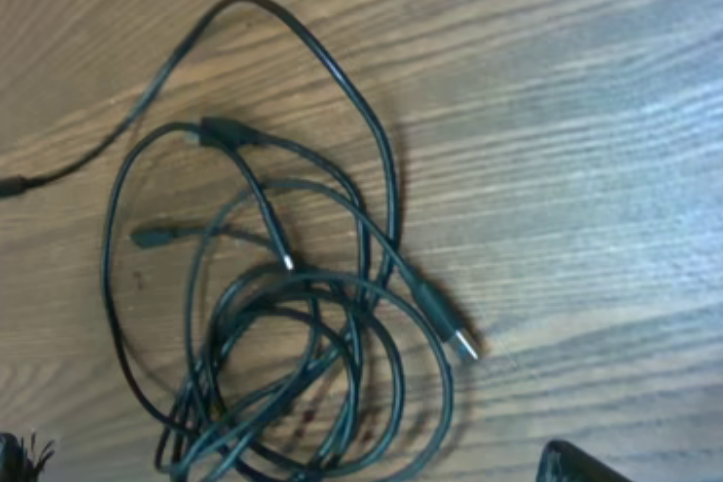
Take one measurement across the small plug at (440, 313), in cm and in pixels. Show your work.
Real span ≈ 3.9 cm
Edge pixels: (419, 282), (474, 361)
Apparent span = √((474 − 419)² + (361 − 282)²) = 96 px
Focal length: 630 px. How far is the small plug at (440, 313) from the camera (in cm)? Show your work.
Distance = focal length × real span ÷ apparent span = 630 × 3.9 ÷ 96 = 25.6 cm
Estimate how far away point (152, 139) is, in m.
0.380
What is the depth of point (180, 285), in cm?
36.6
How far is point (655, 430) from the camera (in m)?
0.225
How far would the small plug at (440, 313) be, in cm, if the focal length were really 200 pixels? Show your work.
Distance = focal length × real span ÷ apparent span = 200 × 3.9 ÷ 96 = 8.1 cm
